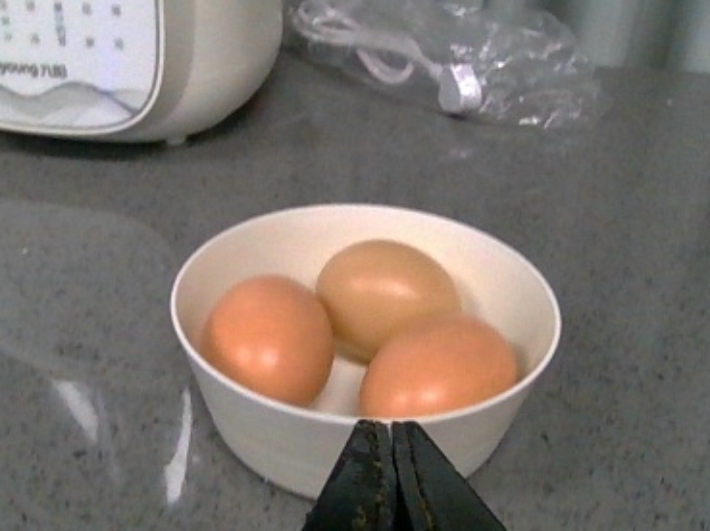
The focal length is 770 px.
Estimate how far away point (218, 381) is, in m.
0.20
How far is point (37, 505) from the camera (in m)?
0.22
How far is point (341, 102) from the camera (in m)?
0.53
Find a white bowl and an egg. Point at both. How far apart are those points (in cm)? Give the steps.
White bowl: at (287, 443), depth ≈ 20.3 cm
Egg: at (449, 362), depth ≈ 21.5 cm
Difference across the image ≈ 4.9 cm
Depth difference = 21.5 - 20.3 = 1.2 cm
Straight-line distance = √(difference across the image² + depth difference²) = √(4.9² + 1.2²) = 5.0 cm
